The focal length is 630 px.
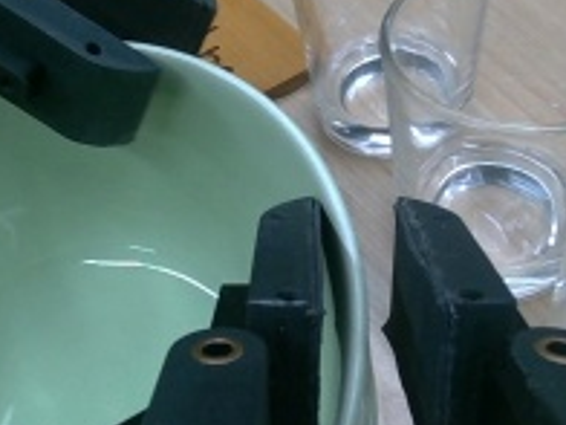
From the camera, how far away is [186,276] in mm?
177

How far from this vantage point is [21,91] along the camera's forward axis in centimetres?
9.4

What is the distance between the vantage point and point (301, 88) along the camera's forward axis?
285mm

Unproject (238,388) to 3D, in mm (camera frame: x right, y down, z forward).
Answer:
(-4, 17, 62)

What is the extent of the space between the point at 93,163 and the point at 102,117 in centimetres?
7.5

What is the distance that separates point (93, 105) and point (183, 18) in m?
0.05

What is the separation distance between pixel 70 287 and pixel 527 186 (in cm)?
12.8

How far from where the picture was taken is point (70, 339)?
0.582 ft

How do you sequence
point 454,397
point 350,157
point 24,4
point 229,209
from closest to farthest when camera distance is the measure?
point 454,397
point 24,4
point 229,209
point 350,157

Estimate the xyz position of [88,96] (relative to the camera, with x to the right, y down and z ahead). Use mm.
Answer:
(-29, -17, 95)

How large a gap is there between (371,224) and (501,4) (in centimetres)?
8.7

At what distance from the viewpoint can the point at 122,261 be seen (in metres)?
0.18

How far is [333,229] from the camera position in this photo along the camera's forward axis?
0.10m

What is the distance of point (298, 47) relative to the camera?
294 mm

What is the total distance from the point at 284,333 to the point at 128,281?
0.376ft

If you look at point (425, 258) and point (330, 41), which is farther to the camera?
point (330, 41)

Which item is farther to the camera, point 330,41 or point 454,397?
point 330,41

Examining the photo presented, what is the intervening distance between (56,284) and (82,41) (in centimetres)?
10.4

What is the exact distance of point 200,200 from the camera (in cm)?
16.5

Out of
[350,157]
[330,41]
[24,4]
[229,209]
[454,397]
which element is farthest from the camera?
[350,157]

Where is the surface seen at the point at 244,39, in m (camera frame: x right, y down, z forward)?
(-0.019, -0.084, 0.304)

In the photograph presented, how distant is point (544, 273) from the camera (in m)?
0.19

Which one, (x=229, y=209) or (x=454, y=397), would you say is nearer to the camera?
(x=454, y=397)
